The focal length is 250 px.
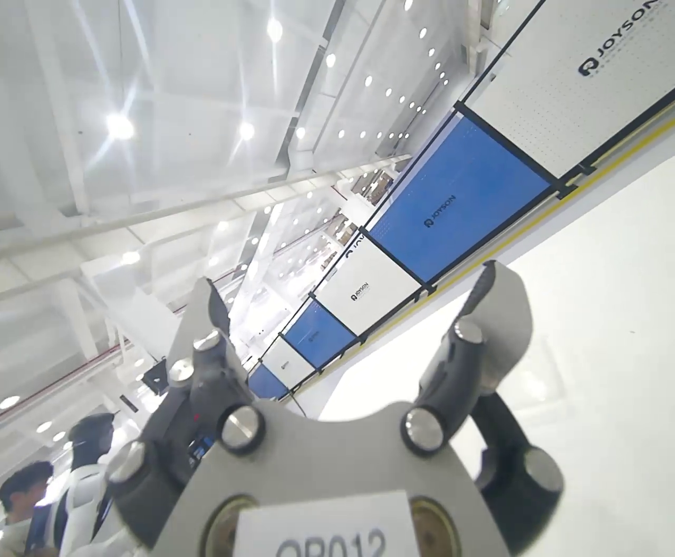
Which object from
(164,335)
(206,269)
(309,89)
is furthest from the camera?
(206,269)

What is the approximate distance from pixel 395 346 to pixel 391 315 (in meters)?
2.47

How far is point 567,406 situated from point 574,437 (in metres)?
0.03

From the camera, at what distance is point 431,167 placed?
7.161 ft

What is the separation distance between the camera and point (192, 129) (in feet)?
14.37

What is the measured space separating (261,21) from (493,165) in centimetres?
460.3

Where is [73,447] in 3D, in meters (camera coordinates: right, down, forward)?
(-1.453, 0.989, 1.238)

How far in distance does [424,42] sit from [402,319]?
7.68 metres

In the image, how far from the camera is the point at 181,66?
3.69m

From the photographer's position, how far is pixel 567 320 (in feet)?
0.98

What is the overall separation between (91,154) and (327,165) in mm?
5257

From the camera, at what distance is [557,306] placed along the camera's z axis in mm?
330

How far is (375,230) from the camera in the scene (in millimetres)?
2682

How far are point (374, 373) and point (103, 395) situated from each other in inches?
267.50

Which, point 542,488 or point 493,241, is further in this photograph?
point 493,241

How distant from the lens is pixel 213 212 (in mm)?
5600

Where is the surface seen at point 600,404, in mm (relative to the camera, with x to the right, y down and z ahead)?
(224, 123, 206)

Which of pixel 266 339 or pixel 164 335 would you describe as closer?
pixel 164 335

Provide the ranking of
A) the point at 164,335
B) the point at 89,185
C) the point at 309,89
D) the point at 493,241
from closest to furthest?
the point at 493,241
the point at 89,185
the point at 164,335
the point at 309,89

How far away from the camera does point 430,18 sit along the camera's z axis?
597.5cm

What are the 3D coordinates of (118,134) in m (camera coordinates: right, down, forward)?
(-3.583, -2.066, 3.728)

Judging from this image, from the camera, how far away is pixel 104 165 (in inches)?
152.26

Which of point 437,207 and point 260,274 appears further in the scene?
point 260,274
